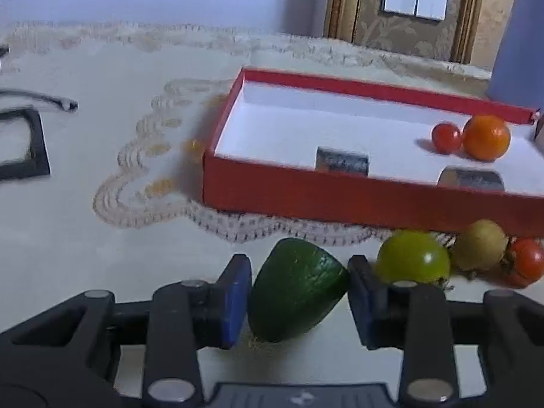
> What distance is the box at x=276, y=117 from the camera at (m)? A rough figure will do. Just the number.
0.38
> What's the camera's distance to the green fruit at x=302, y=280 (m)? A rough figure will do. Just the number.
0.13
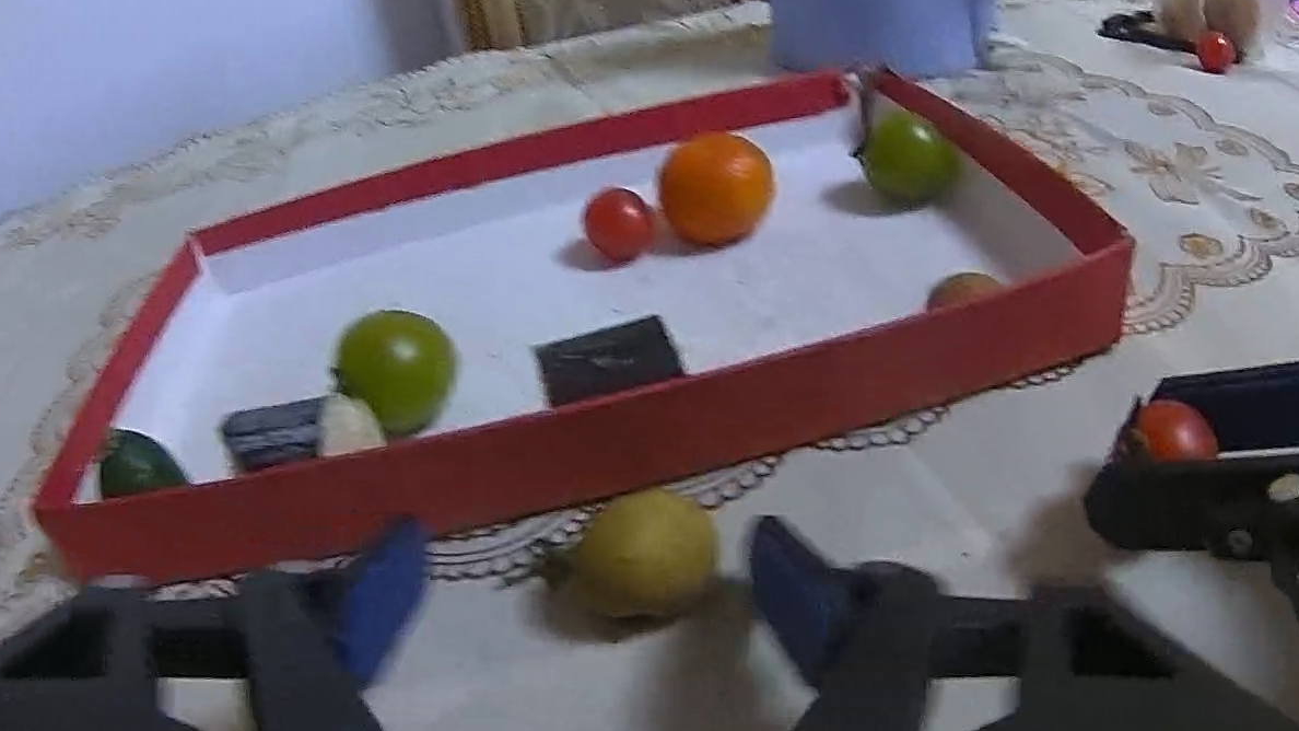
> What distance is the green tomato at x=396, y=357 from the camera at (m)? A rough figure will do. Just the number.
0.22
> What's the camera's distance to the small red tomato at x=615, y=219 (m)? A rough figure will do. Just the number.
0.29
